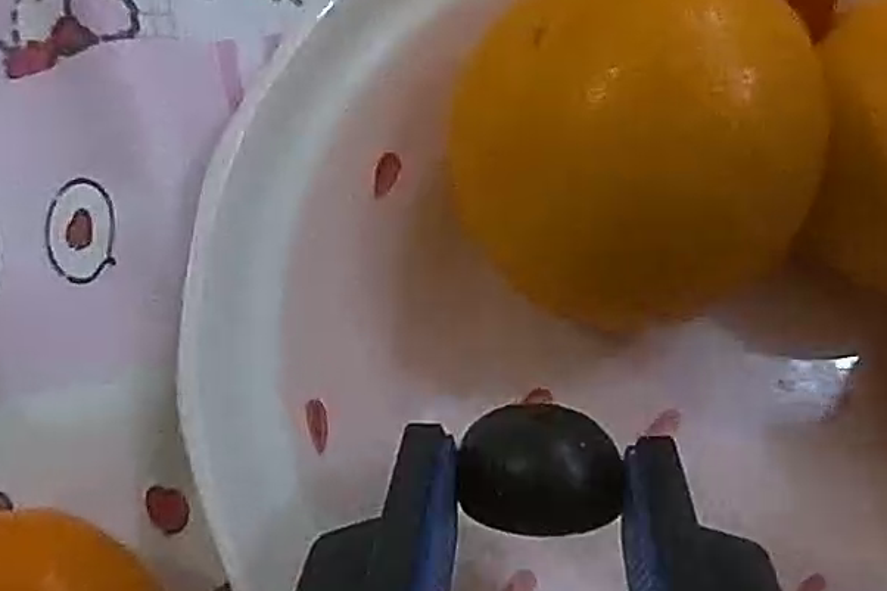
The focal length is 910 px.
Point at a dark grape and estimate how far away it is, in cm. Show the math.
Location: (541, 470)
Opposite edges: (540, 403), (540, 537)
Apparent size = 537 - 403 = 134 px
Actual size ~ 1.8 cm
Depth = focal length * actual size / apparent size = 910 * 1.8 / 134 = 12.2 cm
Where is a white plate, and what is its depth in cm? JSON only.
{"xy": [249, 232], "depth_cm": 14.1}
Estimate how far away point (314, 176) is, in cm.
15.2
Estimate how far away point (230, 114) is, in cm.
15.8
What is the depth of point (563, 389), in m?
0.16
